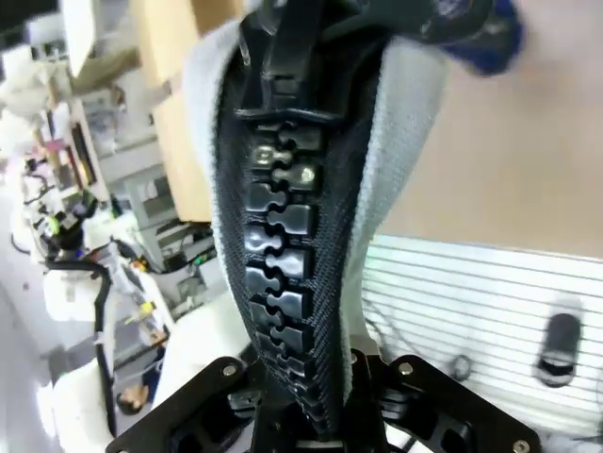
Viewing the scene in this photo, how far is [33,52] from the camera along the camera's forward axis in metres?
3.018

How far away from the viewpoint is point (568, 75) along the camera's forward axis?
0.759 ft

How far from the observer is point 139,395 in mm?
2418

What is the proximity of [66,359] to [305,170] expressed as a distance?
5.965 meters

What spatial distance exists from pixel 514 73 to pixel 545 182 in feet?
0.387

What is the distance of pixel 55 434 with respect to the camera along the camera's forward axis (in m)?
2.729

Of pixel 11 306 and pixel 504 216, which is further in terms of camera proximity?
pixel 11 306

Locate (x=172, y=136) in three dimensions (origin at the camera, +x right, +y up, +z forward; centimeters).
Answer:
(-23.9, 18.0, 59.2)

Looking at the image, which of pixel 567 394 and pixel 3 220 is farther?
pixel 3 220

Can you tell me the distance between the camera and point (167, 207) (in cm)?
214.9

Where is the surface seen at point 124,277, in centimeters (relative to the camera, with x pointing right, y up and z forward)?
(-153.8, -39.1, 271.0)

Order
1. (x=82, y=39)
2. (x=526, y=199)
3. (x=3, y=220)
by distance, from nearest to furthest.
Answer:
(x=526, y=199), (x=82, y=39), (x=3, y=220)

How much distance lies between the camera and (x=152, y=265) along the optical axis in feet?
6.877

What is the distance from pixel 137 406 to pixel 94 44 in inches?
103.98

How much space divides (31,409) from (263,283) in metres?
4.323

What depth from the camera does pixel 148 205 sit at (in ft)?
6.615

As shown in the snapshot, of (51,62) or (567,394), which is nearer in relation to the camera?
(567,394)

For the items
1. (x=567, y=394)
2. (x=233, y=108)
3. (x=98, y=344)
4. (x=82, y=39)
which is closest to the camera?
(x=233, y=108)

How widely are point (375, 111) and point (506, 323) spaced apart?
0.625 m

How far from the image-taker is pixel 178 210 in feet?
2.203

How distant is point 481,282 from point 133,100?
3327mm

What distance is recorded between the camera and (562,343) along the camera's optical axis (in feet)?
1.334

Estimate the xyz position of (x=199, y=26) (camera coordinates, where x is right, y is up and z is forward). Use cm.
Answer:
(-15.9, 32.2, 45.3)
